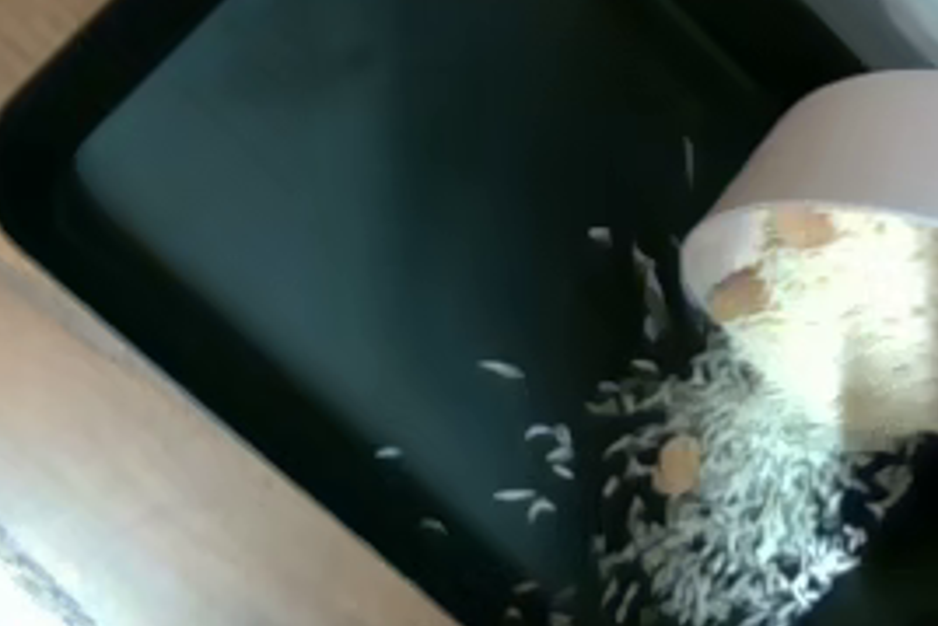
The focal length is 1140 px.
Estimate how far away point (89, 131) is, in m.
0.304
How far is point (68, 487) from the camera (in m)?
0.302
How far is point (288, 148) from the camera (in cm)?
31.8
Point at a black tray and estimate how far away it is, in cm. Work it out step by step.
Position in the image: (421, 71)
Edge pixels: (337, 512), (825, 24)
Apparent size = √((825 - 337)² + (512 - 24)²) = 690 px
Real size ≈ 19.4 cm
Depth = focal length · real size / apparent size = 1140 · 19.4 / 690 = 32.1 cm
